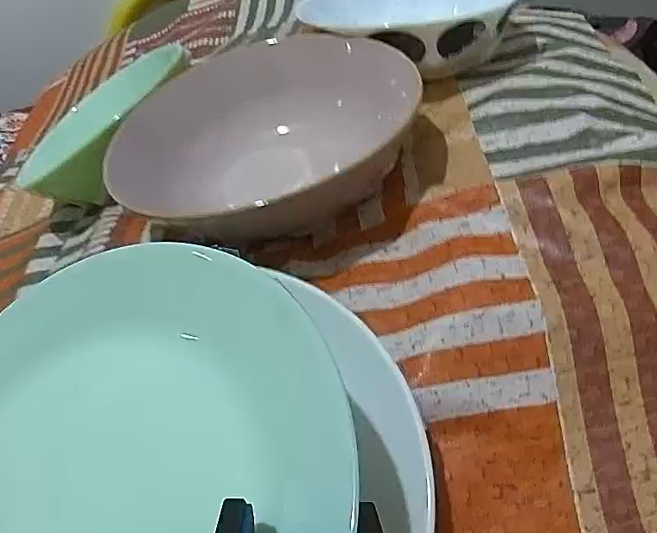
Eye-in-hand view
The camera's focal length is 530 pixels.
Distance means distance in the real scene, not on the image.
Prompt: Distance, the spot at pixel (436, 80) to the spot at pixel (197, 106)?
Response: The distance separating the spot at pixel (436, 80) and the spot at pixel (197, 106) is roughly 14.2 cm.

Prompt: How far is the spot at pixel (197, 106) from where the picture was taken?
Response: The z-distance from the camera to the spot at pixel (197, 106) is 29.6 cm.

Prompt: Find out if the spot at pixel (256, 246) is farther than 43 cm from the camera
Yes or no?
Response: No.

